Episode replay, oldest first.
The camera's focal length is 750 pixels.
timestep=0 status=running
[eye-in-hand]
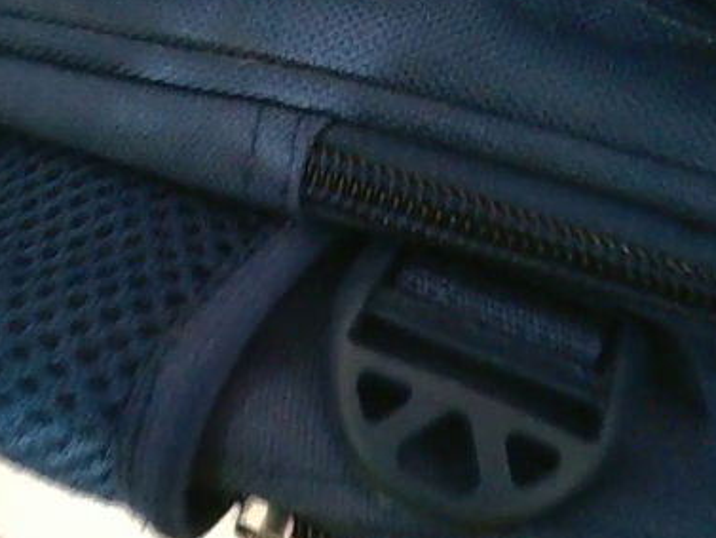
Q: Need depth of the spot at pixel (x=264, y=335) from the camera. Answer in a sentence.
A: The spot at pixel (x=264, y=335) has a depth from the camera of 8.0 centimetres.
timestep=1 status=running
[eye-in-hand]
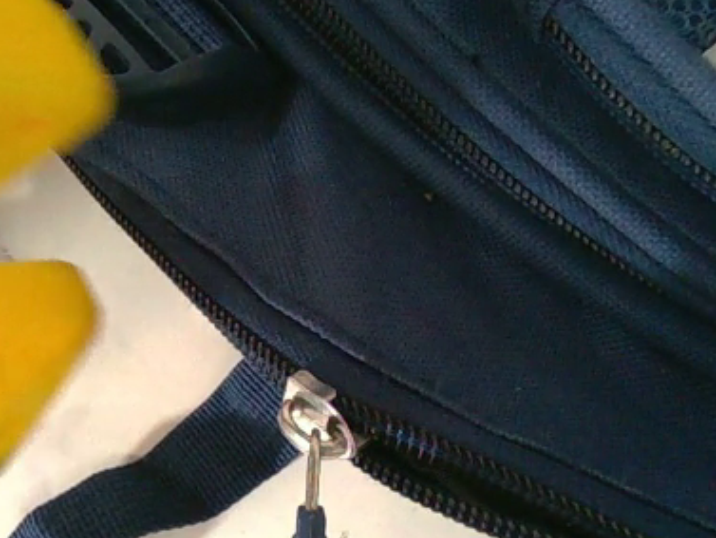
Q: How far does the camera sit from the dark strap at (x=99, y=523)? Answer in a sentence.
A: From where the picture was taken, the dark strap at (x=99, y=523) is about 15.0 centimetres away.
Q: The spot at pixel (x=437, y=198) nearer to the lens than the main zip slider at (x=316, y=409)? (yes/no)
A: No.
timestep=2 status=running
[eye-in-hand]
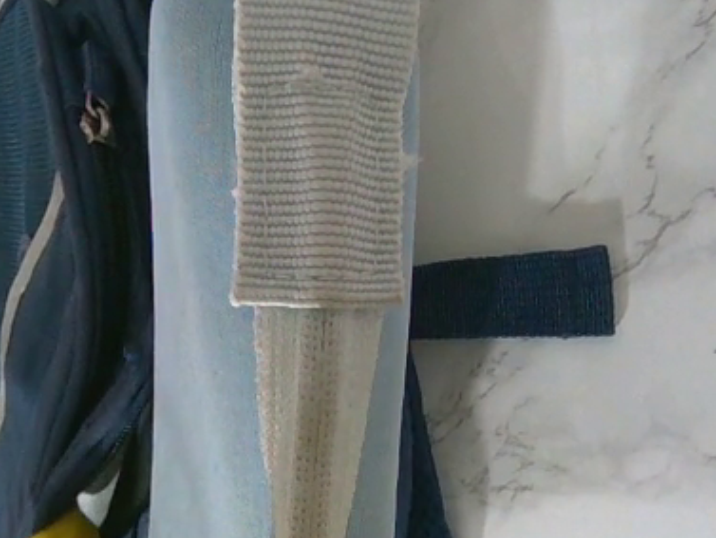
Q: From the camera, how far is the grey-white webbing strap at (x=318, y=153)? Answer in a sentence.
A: In this image, the depth of the grey-white webbing strap at (x=318, y=153) is roughly 8.5 centimetres.
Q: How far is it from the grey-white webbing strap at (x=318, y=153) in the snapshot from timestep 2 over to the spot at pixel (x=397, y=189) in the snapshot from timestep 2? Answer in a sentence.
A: Going straight from the grey-white webbing strap at (x=318, y=153) in the snapshot from timestep 2 to the spot at pixel (x=397, y=189) in the snapshot from timestep 2 covers 1.1 centimetres.
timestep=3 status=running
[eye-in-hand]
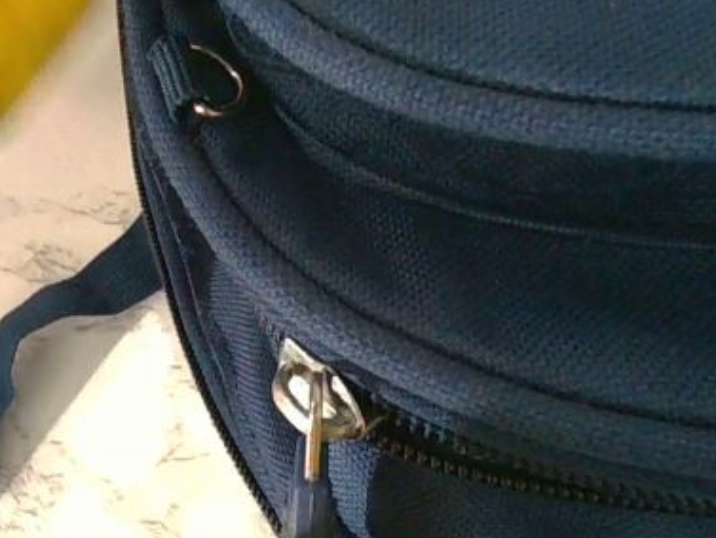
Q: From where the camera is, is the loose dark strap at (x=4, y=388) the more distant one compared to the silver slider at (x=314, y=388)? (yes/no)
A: Yes.
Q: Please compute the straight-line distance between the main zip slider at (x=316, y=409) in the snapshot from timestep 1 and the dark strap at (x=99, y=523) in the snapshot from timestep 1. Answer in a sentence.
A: The segment joining the main zip slider at (x=316, y=409) in the snapshot from timestep 1 and the dark strap at (x=99, y=523) in the snapshot from timestep 1 has a length of 6.2 centimetres.
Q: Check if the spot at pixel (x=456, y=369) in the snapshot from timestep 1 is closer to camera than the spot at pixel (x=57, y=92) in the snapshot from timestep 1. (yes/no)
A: No.
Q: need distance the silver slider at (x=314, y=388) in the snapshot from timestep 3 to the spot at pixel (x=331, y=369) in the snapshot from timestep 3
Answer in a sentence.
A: A straight line from the silver slider at (x=314, y=388) in the snapshot from timestep 3 to the spot at pixel (x=331, y=369) in the snapshot from timestep 3 would be 0.3 centimetres long.
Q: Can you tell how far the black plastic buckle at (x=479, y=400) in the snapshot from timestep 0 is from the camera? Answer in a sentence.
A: Measured from the camera, the black plastic buckle at (x=479, y=400) in the snapshot from timestep 0 is 7.3 centimetres away.
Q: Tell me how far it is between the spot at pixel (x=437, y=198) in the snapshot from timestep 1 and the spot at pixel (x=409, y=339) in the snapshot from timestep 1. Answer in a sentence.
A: From the spot at pixel (x=437, y=198) in the snapshot from timestep 1 to the spot at pixel (x=409, y=339) in the snapshot from timestep 1 it is 3.2 centimetres.
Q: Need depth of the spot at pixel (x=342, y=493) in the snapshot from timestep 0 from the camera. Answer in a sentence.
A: The range from the camera to the spot at pixel (x=342, y=493) in the snapshot from timestep 0 is 7.3 centimetres.
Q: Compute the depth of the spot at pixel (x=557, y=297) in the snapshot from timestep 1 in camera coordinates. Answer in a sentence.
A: The camera sees the spot at pixel (x=557, y=297) in the snapshot from timestep 1 at a depth of 14.8 centimetres.
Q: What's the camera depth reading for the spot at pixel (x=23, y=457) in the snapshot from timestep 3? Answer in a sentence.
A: The spot at pixel (x=23, y=457) in the snapshot from timestep 3 has a depth from the camera of 22.8 centimetres.
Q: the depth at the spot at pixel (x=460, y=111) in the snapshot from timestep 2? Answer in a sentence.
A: Looking through the camera, the spot at pixel (x=460, y=111) in the snapshot from timestep 2 is about 23.4 centimetres away.
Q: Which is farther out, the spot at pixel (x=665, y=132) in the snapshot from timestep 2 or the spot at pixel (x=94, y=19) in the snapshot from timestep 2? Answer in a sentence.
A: Of the spot at pixel (x=665, y=132) in the snapshot from timestep 2 and the spot at pixel (x=94, y=19) in the snapshot from timestep 2, the more distant from the viewpoint is the spot at pixel (x=94, y=19) in the snapshot from timestep 2.
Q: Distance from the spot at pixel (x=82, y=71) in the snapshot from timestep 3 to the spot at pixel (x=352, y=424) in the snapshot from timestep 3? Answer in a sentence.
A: The 3D distance between the spot at pixel (x=352, y=424) in the snapshot from timestep 3 and the spot at pixel (x=82, y=71) in the snapshot from timestep 3 comes to 22.2 centimetres.
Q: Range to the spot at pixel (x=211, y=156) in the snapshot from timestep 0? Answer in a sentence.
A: In camera coordinates, the spot at pixel (x=211, y=156) in the snapshot from timestep 0 has a depth of 8.4 centimetres.
